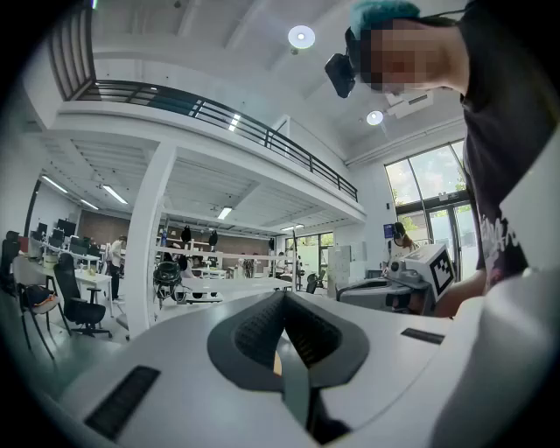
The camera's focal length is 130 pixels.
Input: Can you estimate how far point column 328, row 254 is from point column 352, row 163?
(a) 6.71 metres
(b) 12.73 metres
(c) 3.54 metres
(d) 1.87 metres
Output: c
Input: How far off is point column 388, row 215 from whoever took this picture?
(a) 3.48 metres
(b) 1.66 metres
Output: a
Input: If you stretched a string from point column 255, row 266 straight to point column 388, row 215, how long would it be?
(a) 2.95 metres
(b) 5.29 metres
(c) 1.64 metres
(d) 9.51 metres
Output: b
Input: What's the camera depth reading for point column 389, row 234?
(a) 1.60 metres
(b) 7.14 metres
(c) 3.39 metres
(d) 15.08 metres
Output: c
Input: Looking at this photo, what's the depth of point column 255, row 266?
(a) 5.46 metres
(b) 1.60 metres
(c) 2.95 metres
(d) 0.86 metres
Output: a
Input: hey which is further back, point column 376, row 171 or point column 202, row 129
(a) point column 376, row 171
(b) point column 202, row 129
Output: a
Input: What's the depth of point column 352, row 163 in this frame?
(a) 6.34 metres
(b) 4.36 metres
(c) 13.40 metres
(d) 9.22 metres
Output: b
